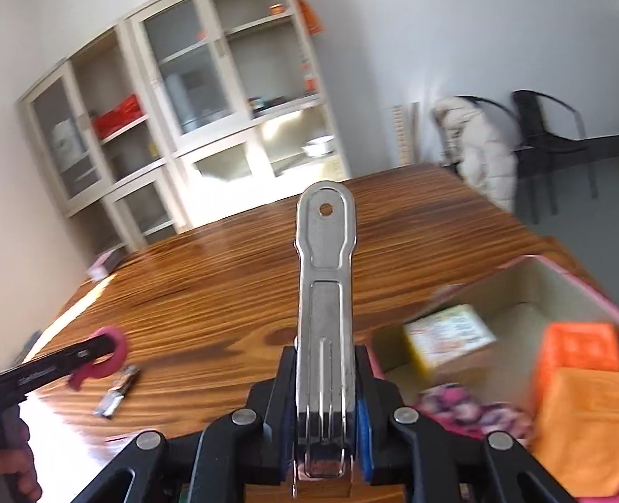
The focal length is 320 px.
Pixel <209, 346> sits 34.9 cm from the camera.
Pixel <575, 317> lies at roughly 19.5 cm from the camera.
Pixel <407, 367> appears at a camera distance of 24.0 cm.
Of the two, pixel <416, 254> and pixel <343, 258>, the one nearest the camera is pixel <343, 258>.
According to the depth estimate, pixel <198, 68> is 132.4 cm from the camera.
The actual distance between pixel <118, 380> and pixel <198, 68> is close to 150.1 cm.
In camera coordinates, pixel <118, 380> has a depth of 33.5 cm.
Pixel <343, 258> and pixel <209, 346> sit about 29.5 cm from each other.
